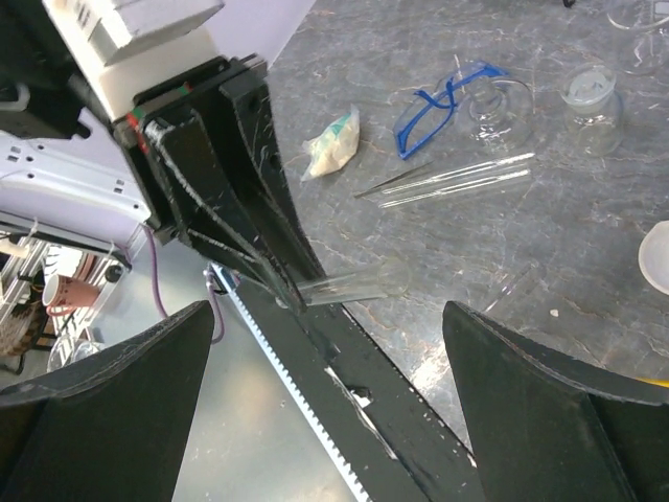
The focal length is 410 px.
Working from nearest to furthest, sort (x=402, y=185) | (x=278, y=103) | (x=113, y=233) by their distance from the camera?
(x=402, y=185)
(x=278, y=103)
(x=113, y=233)

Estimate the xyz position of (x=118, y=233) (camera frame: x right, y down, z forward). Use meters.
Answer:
(-0.447, -0.038, 0.849)

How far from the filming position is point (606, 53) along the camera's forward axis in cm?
40.9

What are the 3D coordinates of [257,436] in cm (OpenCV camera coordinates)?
(-9.8, 24.1, 53.1)

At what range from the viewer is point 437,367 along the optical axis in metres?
0.424

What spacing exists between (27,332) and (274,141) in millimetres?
1672

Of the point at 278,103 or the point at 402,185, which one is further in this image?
the point at 278,103

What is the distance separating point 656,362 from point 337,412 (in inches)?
12.27

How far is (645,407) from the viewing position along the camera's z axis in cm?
5.4

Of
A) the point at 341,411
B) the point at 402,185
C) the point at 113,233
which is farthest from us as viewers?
the point at 113,233

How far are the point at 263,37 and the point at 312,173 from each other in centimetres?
36.3

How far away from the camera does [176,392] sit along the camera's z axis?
0.371 feet

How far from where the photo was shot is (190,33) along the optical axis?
17.4cm

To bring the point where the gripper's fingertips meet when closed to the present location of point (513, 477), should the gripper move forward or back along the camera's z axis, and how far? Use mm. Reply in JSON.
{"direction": "back", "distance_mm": 57}

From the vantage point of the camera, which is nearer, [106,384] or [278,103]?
[106,384]

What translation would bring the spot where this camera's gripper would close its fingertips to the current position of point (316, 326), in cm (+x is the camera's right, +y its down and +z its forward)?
(-1.9, 7.6, 37.8)

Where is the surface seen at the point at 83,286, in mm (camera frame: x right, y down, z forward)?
(-540, 74, 878)

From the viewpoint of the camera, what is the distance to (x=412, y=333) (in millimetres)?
450

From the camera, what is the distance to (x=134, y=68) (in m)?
0.166

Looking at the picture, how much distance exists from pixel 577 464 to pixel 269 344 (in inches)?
20.49

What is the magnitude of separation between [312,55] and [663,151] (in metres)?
0.526

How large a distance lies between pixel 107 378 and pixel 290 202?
0.151 metres

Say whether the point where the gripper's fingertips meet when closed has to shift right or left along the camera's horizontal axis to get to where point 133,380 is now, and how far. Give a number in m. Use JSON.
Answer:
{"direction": "left", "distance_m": 0.042}

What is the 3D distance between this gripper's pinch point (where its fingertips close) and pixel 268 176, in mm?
91

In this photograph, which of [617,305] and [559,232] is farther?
[559,232]

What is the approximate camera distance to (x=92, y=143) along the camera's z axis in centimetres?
71.4

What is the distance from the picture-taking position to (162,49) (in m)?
0.170
